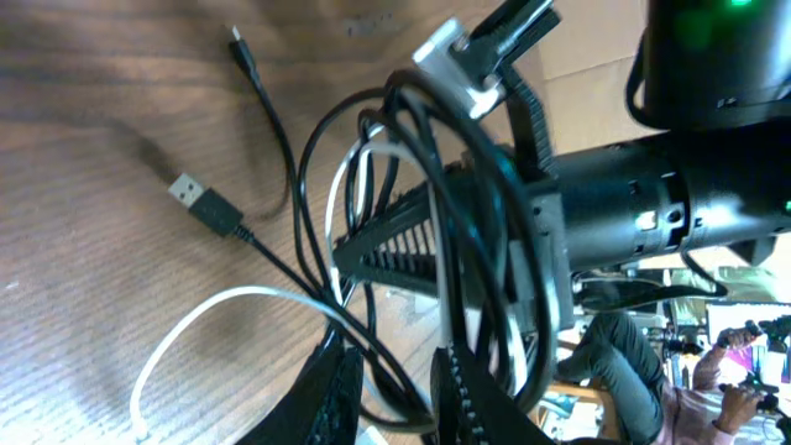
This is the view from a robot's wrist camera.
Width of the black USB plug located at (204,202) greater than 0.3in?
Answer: Yes.
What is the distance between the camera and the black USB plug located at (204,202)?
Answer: 9in.
